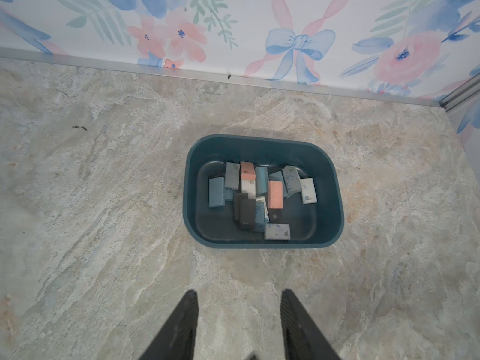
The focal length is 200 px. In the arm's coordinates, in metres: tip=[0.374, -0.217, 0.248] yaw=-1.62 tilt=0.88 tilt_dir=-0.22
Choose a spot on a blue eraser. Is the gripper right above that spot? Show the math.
Blue eraser: pixel (217, 181)
Spot straight below the gripper: (211, 280)
Offset right in the image ≈ 0.001 m
Offset up in the image ≈ 0.139 m
Image right, in the arm's axes = (cos(yaw), sin(yaw)) = (cos(-1.62), sin(-1.62)) = (-0.049, -0.999)
Image up, in the arm's axes = (-sin(yaw), cos(yaw)) = (0.999, -0.049)
Move = offset right × image right + offset up × image up = 0.001 × (-0.049, -0.999) + 0.139 × (0.999, -0.049) = (0.139, -0.008) m
Goal = tip + move = (0.374, -0.217) + (0.139, -0.008) = (0.513, -0.225) m
Distance to move = √(0.139² + (-0.008)²) = 0.139 m
Lined up (within 0.02 m)? 0.139 ≥ 0.02, so no
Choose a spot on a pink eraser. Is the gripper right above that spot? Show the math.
Pink eraser: pixel (275, 185)
Spot straight below the gripper: (211, 280)
Offset right in the image ≈ 0.098 m
Offset up in the image ≈ 0.137 m
Image right, in the arm's axes = (cos(yaw), sin(yaw)) = (cos(-1.62), sin(-1.62)) = (-0.049, -0.999)
Image up, in the arm's axes = (-sin(yaw), cos(yaw)) = (0.999, -0.049)
Move = offset right × image right + offset up × image up = 0.098 × (-0.049, -0.999) + 0.137 × (0.999, -0.049) = (0.132, -0.105) m
Goal = tip + move = (0.374, -0.217) + (0.132, -0.105) = (0.506, -0.322) m
Distance to move = √(0.132² + (-0.105)²) = 0.169 m
Lined up (within 0.02 m)? 0.169 ≥ 0.02, so no
